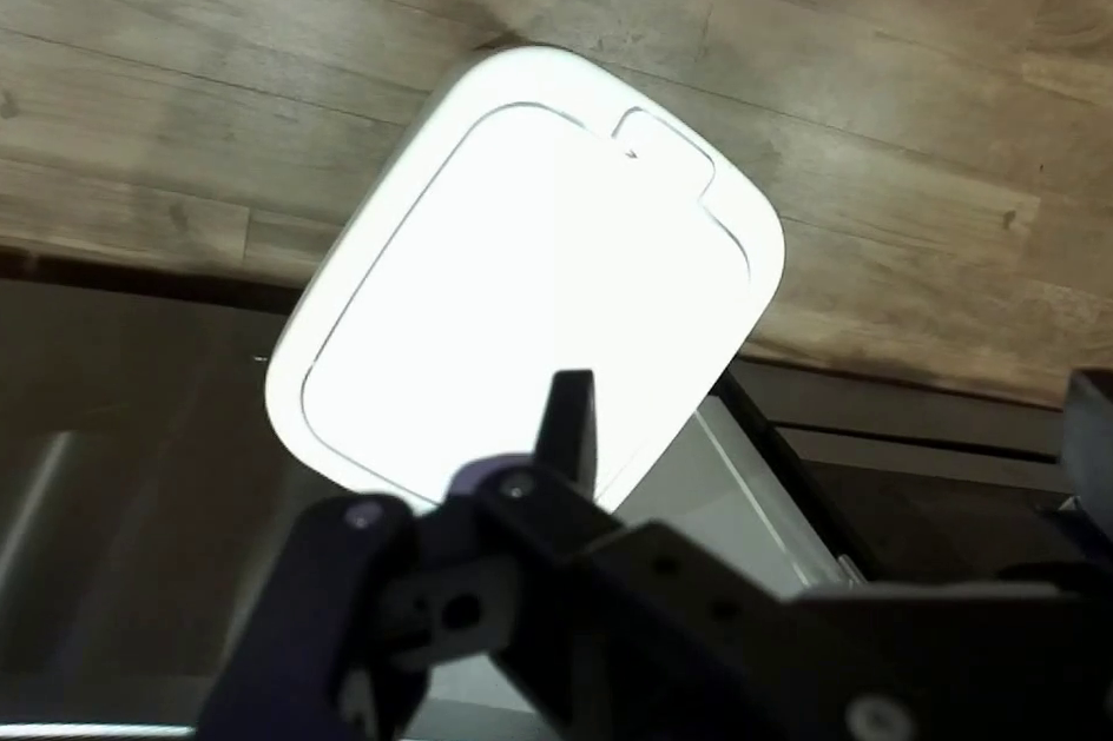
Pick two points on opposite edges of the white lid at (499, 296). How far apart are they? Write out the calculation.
True size ≈ 31.4 cm
Edge pixels: (363, 205), (685, 420)
Size in the image = √((685 - 363)² + (420 - 205)²) = 387 px
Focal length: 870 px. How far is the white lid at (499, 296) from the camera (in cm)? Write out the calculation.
Depth = focal length × true size / size in the image = 870 × 31.4 / 387 = 70.6 cm
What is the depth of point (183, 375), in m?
0.963
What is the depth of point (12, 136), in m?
1.053
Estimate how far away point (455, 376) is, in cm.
67.6
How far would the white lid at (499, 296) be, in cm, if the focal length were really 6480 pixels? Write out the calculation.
Depth = focal length × true size / size in the image = 6480 × 31.4 / 387 = 525.8 cm
